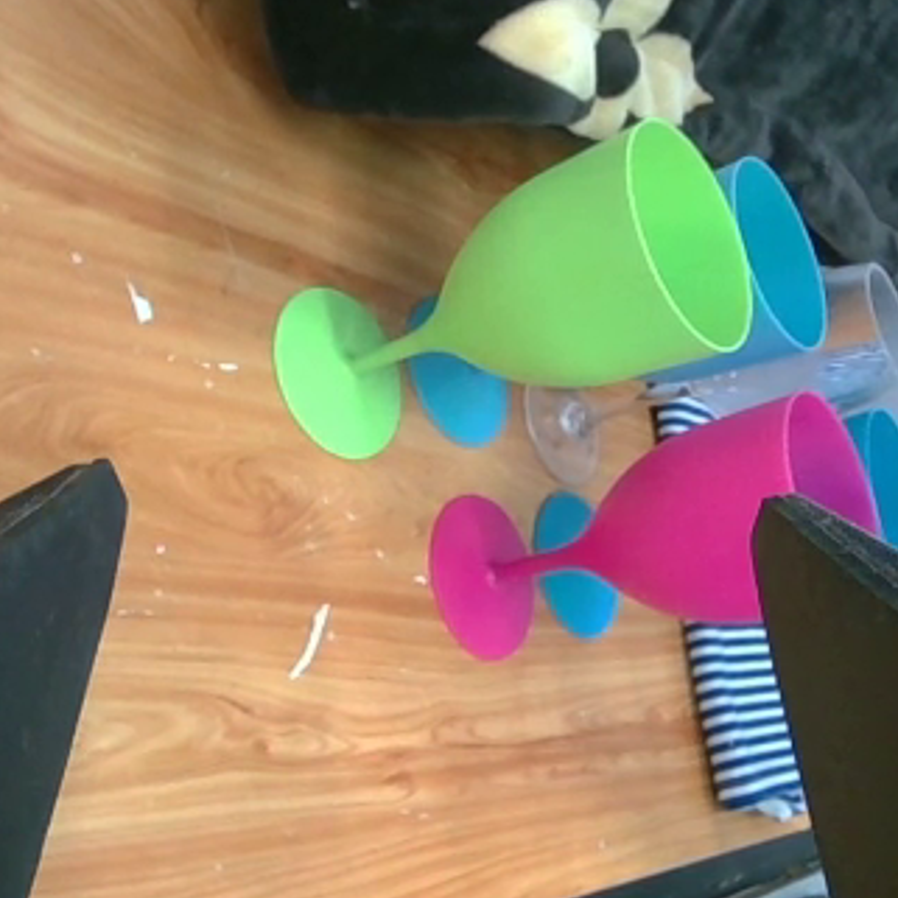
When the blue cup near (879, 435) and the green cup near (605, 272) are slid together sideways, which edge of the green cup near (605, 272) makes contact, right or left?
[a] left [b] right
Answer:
b
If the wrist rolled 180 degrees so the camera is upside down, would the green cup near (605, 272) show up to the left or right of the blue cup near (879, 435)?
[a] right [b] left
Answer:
a
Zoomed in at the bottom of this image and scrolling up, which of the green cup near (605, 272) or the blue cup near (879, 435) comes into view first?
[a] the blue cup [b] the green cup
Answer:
a
